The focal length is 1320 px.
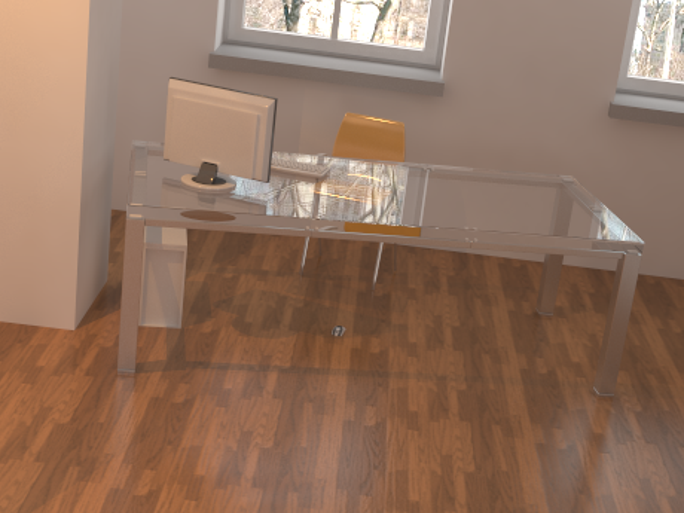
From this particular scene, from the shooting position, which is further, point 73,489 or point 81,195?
point 81,195

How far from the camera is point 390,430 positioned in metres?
5.40

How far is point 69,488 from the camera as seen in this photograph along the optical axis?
15.3ft

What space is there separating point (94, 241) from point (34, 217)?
0.43 metres

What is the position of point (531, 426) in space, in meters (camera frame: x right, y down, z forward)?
(0.81, 0.72, 5.59)

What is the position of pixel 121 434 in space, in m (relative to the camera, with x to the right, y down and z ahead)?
(-0.85, 0.69, 5.10)

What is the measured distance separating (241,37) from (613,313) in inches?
122

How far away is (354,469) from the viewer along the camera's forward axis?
504cm

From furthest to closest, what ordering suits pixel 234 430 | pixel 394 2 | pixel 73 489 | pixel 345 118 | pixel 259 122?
pixel 394 2 > pixel 345 118 > pixel 259 122 > pixel 234 430 > pixel 73 489

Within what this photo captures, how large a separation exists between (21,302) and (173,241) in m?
0.73

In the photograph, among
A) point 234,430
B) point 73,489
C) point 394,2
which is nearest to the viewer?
point 73,489

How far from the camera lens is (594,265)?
25.7 ft

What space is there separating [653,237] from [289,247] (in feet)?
7.07

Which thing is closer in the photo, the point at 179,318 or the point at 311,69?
the point at 179,318

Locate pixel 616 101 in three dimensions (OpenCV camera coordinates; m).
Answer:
(1.57, -0.88, 7.53)

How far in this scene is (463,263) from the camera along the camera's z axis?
7.63 metres

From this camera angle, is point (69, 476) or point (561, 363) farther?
point (561, 363)

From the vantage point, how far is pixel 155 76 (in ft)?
25.0

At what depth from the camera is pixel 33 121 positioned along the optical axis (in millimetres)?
5746

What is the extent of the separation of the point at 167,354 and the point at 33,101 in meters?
1.24

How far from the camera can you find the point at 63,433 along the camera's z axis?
506 centimetres

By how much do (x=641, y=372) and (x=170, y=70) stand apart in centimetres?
318

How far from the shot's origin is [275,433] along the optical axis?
5.26m
